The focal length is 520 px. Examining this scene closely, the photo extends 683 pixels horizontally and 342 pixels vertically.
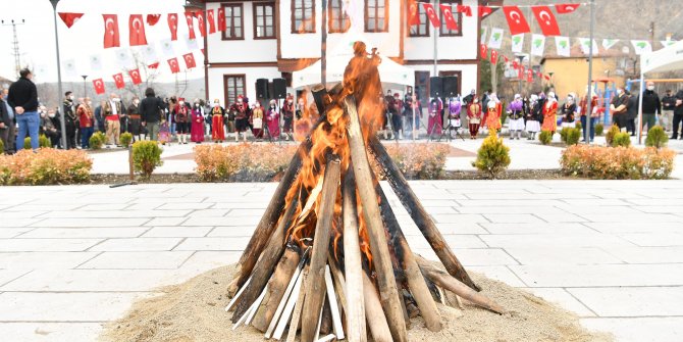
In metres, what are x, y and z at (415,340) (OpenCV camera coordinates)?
(0.39, 0.89, 2.72)

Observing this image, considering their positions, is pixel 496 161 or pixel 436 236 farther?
pixel 496 161

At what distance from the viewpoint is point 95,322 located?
11.0 ft

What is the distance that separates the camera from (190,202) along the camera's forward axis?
7816mm

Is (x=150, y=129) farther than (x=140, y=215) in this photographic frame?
Yes

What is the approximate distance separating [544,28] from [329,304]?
52.4 feet

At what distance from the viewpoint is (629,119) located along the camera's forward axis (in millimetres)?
21016

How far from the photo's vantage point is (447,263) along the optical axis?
329 cm

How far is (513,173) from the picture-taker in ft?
35.3

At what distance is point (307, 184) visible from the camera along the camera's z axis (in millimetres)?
3084

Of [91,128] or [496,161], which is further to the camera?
[91,128]

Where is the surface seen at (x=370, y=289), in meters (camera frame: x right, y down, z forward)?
(0.16, 0.63, 2.78)

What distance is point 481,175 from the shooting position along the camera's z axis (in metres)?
10.5

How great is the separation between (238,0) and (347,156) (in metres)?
25.7

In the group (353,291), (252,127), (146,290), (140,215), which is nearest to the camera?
(353,291)

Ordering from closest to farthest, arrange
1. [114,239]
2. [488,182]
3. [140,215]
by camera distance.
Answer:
[114,239], [140,215], [488,182]

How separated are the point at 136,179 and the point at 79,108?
9.91 m

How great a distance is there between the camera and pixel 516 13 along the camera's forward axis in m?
17.0

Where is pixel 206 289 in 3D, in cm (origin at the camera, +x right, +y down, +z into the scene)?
(-93, 82, 358)

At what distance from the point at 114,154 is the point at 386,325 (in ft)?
52.3

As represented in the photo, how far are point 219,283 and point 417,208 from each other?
62.1 inches

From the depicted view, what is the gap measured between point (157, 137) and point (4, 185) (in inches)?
376

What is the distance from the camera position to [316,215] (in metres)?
3.03
